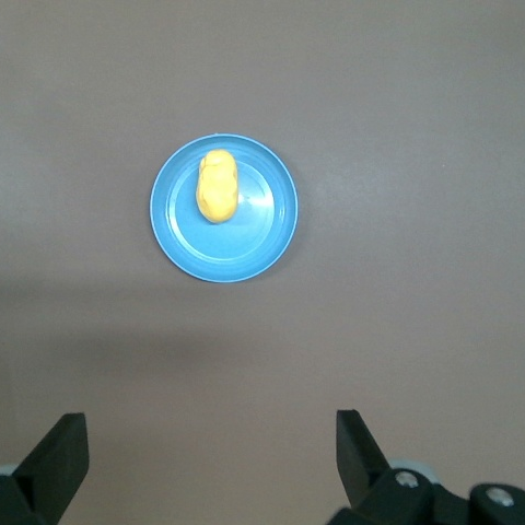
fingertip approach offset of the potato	382 mm.
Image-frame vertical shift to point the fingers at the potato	Up.
